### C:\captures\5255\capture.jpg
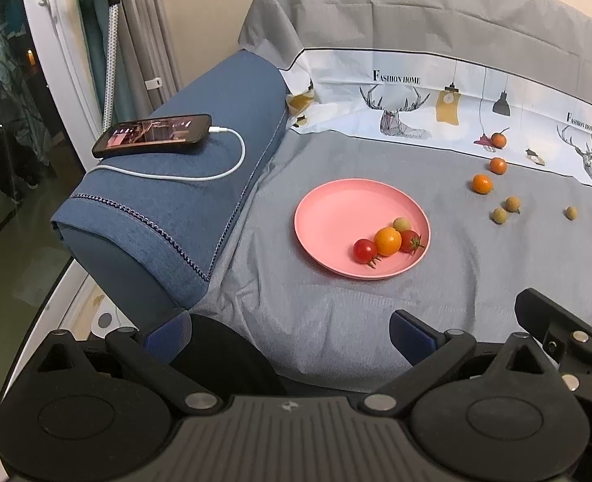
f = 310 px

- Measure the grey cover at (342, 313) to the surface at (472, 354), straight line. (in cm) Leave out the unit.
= 28.1
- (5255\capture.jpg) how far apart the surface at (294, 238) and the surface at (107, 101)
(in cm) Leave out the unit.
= 62.4
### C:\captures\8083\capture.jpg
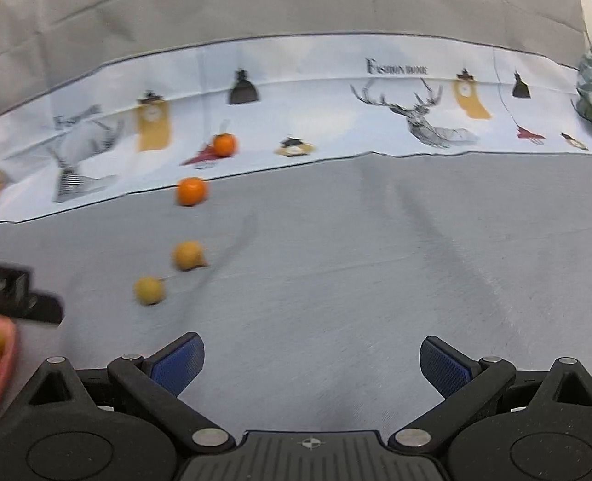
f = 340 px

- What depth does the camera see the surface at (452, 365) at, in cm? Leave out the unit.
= 9.9
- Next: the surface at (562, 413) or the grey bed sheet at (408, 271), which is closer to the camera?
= surface at (562, 413)
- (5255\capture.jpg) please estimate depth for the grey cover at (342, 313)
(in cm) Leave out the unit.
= 35.8
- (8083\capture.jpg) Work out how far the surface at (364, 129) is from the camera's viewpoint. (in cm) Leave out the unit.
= 55.0
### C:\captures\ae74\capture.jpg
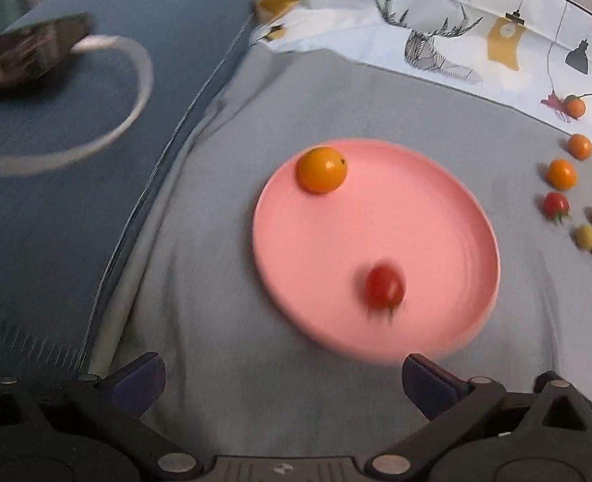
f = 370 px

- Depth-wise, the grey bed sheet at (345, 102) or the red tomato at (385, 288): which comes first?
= red tomato
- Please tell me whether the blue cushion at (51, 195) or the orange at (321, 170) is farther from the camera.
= orange
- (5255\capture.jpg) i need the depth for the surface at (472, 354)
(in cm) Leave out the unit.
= 8.2
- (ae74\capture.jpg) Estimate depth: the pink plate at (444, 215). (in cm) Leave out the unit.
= 30.2
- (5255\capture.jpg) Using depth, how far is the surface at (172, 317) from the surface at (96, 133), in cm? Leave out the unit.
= 112.5
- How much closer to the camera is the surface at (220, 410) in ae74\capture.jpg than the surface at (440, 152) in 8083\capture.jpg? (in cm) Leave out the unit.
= 28.5
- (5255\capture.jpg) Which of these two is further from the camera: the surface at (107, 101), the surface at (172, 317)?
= surface at (107, 101)
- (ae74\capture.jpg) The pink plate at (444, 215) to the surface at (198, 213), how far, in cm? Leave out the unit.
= 20.7
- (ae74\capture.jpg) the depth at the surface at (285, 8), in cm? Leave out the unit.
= 48.5
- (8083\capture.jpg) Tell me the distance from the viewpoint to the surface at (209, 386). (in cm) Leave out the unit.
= 23.2
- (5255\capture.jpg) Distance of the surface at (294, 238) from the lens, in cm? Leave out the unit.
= 43.3
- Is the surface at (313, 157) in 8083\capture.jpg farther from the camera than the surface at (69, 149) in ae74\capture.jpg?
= yes
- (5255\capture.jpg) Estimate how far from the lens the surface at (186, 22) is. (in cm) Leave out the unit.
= 81.5
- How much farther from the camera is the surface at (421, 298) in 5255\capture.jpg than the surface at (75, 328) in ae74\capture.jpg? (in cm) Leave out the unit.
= 18.6
